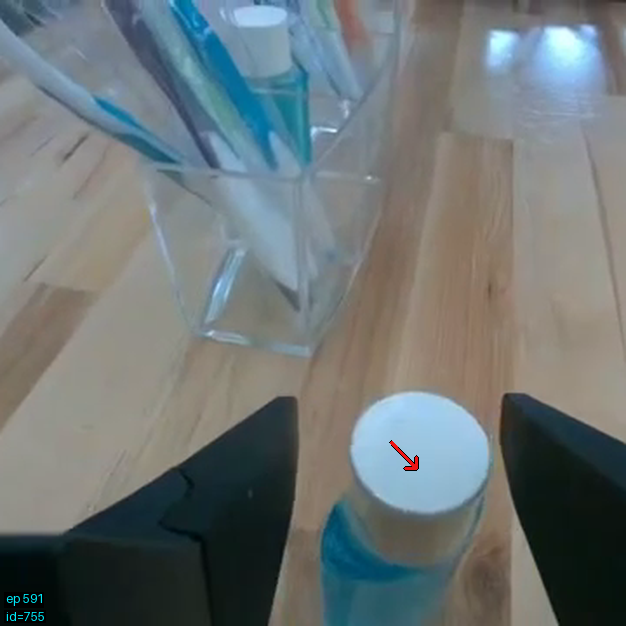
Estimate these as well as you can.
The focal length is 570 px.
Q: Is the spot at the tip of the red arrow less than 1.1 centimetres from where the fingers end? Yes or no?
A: No.
